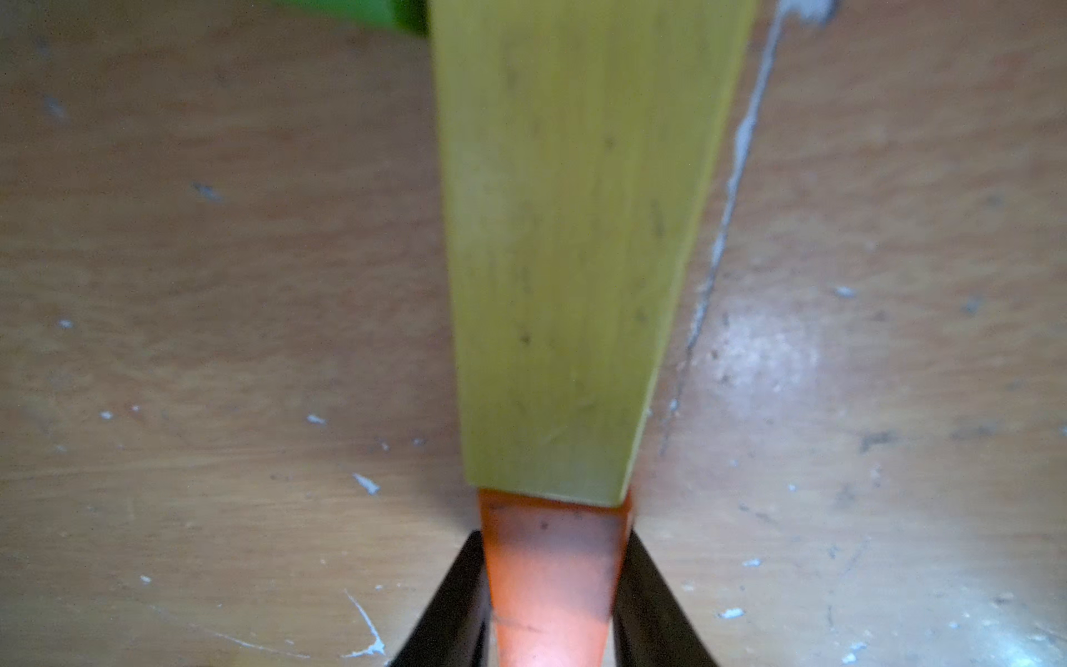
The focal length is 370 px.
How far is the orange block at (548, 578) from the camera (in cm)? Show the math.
Real span ≈ 2.8 cm
Endpoints: (488, 578), (618, 578)
Span in the image = 618 - 488 = 130 px
Distance = focal length * real span / span in the image = 370 * 2.8 / 130 = 8.0 cm
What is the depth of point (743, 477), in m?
0.079
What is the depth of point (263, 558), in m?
0.114
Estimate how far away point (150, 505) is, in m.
0.102
